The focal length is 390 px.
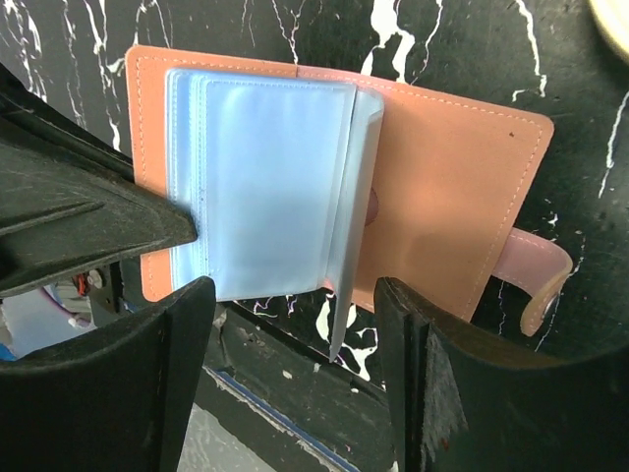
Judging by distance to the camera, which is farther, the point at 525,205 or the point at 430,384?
the point at 525,205

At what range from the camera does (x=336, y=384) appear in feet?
0.756

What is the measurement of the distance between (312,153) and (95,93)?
215 mm

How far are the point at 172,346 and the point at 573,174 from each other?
140mm

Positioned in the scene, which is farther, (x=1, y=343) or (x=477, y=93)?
(x=1, y=343)

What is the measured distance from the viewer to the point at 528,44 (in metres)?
0.127

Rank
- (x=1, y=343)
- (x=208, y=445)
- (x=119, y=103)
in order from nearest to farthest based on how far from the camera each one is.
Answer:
(x=119, y=103) → (x=208, y=445) → (x=1, y=343)

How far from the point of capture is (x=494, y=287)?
0.517 ft

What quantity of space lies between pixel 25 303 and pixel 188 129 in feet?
1.779

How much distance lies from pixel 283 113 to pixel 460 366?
0.337 feet

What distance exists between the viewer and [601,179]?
0.127 metres

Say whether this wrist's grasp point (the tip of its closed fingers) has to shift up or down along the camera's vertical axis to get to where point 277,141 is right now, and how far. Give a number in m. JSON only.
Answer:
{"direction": "up", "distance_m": 0.053}

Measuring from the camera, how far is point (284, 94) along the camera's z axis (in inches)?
5.31

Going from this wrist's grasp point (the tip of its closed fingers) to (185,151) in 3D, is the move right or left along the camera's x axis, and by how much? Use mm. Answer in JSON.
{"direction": "left", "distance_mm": 38}

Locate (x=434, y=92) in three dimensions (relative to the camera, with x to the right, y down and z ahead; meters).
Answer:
(0.044, -0.054, 0.142)

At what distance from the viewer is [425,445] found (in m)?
0.095

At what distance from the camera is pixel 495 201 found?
139 mm

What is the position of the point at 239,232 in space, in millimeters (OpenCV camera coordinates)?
(-31, -3, 156)

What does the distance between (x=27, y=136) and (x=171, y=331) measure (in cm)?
8.6

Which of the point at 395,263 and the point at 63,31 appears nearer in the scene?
the point at 395,263

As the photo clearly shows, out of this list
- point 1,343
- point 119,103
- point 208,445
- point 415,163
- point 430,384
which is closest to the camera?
point 430,384

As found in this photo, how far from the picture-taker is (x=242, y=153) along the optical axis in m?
0.141

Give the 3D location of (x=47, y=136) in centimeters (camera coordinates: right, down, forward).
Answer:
(-9.6, -3.7, 13.7)

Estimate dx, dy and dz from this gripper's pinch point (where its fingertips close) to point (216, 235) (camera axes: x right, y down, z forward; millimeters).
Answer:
(-31, -18, 5)

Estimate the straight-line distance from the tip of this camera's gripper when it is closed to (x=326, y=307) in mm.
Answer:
68

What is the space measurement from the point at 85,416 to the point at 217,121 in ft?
0.324

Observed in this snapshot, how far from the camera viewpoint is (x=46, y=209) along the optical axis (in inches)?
5.39
